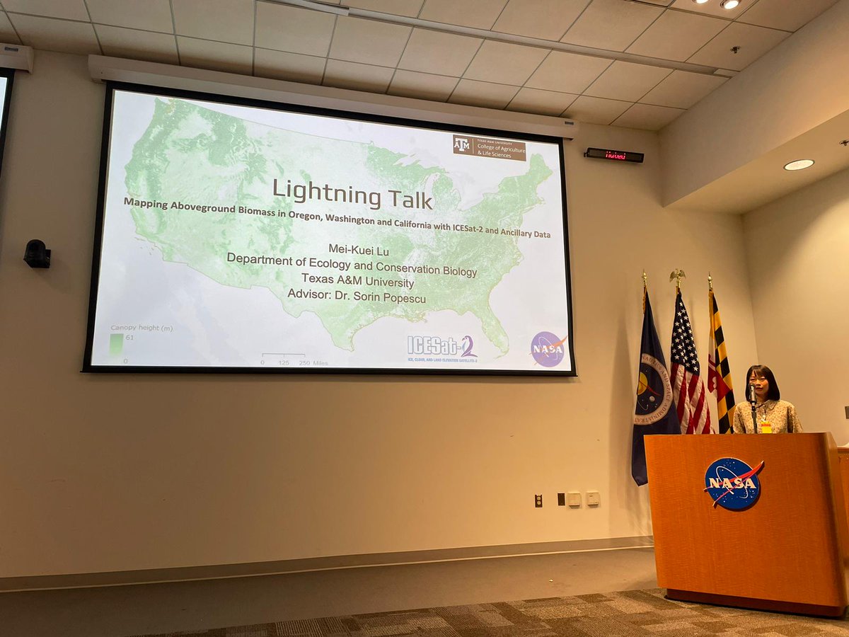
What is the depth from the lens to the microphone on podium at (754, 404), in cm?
361.1
